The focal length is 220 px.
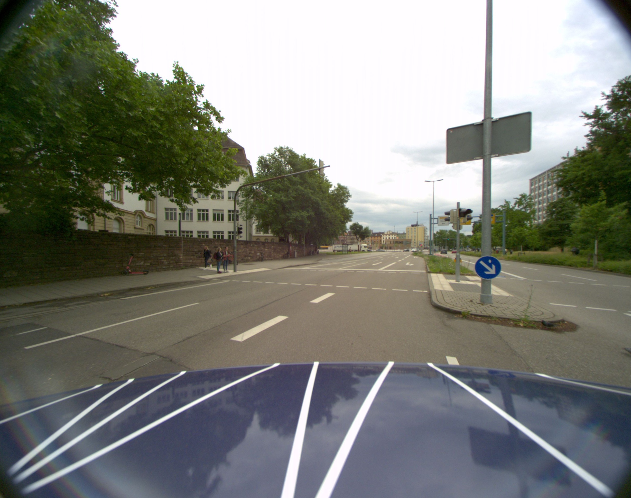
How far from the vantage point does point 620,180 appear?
71.3 feet

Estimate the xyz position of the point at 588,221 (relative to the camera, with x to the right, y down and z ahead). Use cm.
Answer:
(2049, -226, 1673)

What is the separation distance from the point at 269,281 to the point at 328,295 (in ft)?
15.4

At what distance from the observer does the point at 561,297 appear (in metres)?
7.68

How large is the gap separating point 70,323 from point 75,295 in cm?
401

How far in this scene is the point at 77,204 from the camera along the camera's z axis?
1223cm

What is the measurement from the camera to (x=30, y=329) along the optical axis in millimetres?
4937

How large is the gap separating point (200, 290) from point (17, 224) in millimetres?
7187

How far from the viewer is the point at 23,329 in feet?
16.1

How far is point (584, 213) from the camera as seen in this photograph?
16.7 m

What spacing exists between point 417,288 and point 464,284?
8.26 ft

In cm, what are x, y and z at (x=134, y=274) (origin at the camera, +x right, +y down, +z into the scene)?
(-989, 125, 1202)

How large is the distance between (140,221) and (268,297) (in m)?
32.2

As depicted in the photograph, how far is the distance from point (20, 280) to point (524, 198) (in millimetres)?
82059

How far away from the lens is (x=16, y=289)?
8537 mm

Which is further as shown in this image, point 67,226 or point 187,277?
point 187,277

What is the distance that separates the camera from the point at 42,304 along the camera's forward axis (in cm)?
696

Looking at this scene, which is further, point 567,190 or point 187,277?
point 567,190

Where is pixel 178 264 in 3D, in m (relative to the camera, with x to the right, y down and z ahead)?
(-9.43, 0.86, 15.12)

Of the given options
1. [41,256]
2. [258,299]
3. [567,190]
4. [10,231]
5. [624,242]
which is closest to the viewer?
[258,299]

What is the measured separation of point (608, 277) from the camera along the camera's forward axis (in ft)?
43.6

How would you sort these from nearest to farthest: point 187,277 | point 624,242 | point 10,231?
point 10,231, point 187,277, point 624,242

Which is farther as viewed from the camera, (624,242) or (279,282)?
(624,242)
